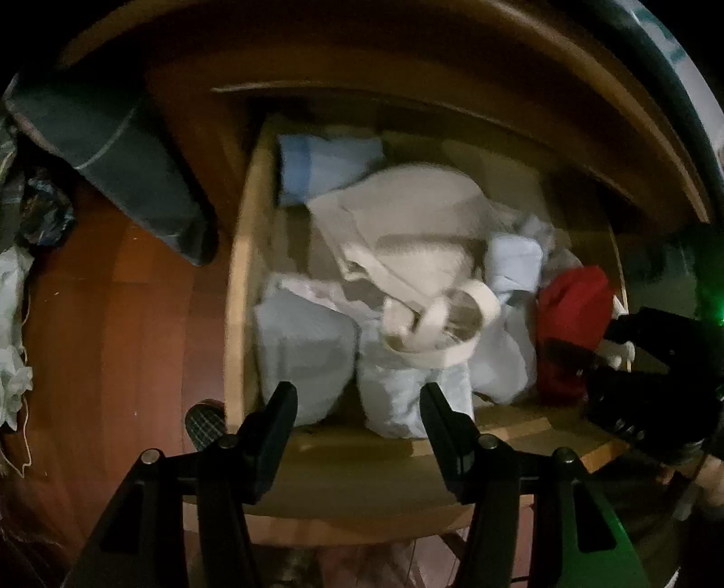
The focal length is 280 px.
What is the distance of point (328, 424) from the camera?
0.571 ft

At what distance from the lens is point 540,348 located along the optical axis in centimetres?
18.0

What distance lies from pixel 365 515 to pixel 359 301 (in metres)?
0.16

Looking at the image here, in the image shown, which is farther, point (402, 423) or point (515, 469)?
point (402, 423)

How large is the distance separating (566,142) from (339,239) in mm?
150

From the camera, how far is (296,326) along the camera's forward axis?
15.9cm

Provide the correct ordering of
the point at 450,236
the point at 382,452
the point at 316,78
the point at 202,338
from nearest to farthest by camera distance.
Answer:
the point at 316,78 → the point at 382,452 → the point at 450,236 → the point at 202,338

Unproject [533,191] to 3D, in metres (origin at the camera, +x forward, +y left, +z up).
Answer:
(0.265, -0.213, 0.146)

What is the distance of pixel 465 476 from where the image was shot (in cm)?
6.4

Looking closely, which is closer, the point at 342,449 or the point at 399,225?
the point at 342,449

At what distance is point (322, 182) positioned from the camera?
0.19 meters

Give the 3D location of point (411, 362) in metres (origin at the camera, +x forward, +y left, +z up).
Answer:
(0.134, -0.026, -0.025)

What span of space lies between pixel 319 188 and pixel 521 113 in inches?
5.70

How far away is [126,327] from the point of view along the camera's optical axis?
1.320ft

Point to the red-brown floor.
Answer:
(113, 317)

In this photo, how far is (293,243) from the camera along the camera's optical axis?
0.691 ft

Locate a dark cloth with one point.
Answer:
[113, 149]

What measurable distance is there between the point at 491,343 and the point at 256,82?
0.675ft

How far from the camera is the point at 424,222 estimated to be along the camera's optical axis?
0.16 metres

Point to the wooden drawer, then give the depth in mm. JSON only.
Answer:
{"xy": [240, 317], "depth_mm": 137}

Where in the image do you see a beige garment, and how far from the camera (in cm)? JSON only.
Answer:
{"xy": [407, 235], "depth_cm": 16.0}
